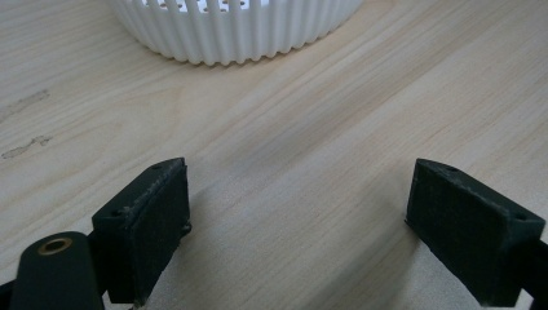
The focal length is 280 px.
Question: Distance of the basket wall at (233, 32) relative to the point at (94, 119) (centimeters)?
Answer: 7.6

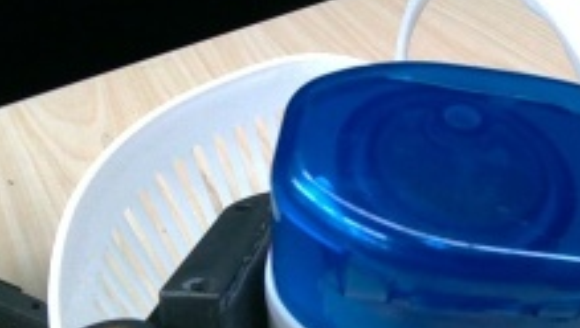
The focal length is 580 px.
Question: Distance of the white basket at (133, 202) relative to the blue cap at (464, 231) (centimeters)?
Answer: 13.9

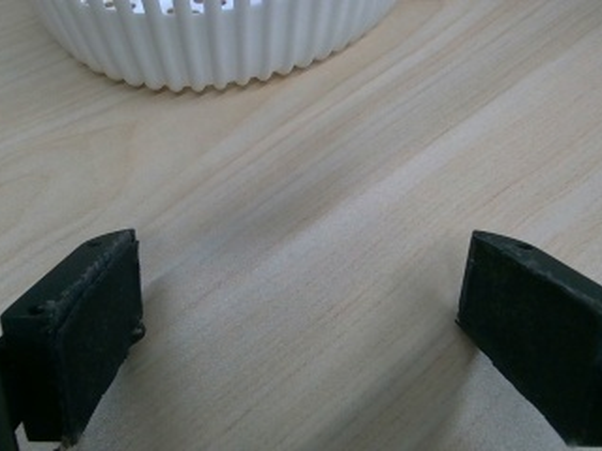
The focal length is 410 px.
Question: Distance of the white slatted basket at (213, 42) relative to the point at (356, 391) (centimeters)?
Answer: 10.5

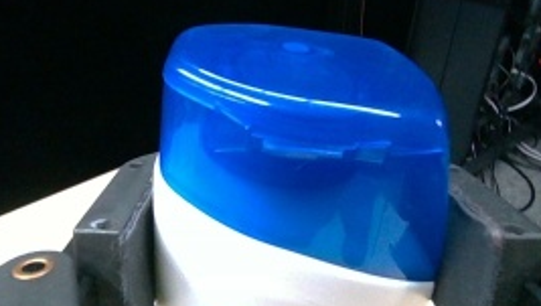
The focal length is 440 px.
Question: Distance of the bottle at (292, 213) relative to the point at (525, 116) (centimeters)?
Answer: 172.6

